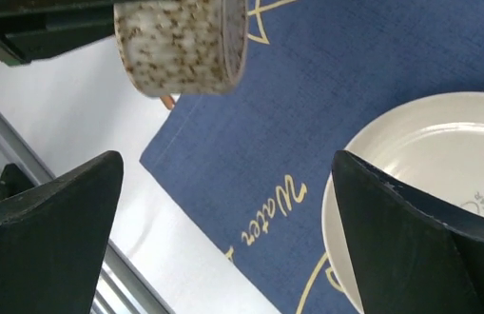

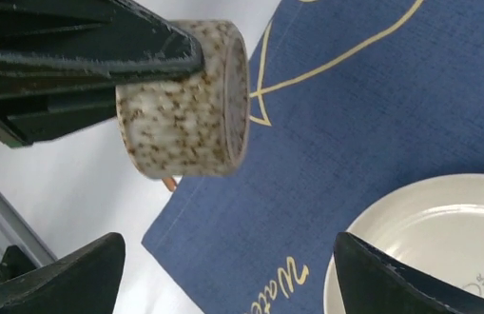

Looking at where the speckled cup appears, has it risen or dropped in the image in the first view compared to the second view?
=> risen
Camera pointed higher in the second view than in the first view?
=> yes
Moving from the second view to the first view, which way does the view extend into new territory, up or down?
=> down
